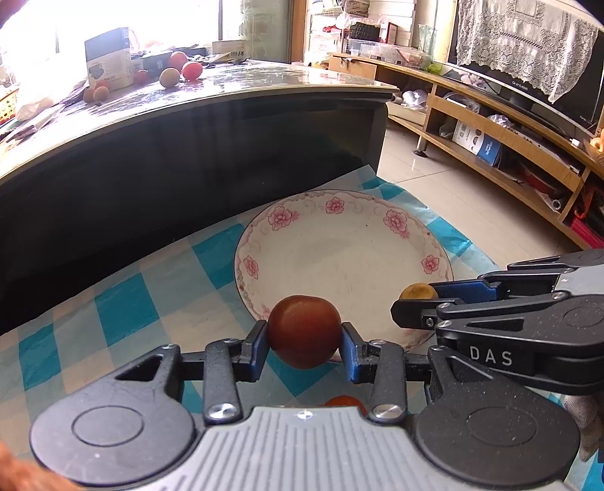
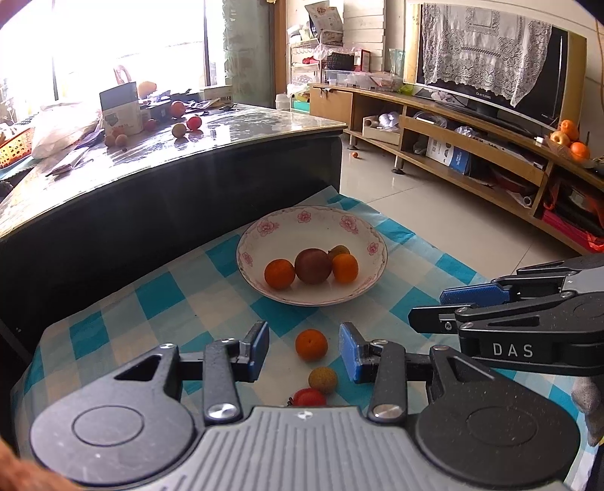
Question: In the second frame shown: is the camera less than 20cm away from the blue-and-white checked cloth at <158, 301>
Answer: No

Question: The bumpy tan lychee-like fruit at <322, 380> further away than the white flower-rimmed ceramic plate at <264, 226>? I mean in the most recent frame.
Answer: No

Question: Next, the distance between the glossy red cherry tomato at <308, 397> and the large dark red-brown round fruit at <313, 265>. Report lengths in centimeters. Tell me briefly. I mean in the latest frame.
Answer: I'd say 14.2cm.

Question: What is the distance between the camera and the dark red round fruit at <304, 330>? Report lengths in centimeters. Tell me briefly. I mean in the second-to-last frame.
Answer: Somewhere near 13.1cm.

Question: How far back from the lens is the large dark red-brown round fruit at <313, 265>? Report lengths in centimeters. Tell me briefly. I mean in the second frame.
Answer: It's 30.6cm away.

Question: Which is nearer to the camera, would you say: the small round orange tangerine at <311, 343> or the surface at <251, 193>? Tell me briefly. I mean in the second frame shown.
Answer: That would be the small round orange tangerine at <311, 343>.

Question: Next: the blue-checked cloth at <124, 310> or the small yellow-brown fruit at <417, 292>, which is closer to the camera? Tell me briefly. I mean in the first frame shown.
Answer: That would be the small yellow-brown fruit.

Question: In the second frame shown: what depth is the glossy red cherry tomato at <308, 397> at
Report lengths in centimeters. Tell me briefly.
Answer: Looks like 21.5cm.

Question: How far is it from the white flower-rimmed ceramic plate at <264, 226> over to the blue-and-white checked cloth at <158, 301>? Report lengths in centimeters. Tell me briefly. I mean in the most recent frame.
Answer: roughly 17.3cm

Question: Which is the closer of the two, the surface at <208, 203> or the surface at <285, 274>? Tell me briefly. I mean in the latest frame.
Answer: The surface at <285, 274>, I think.

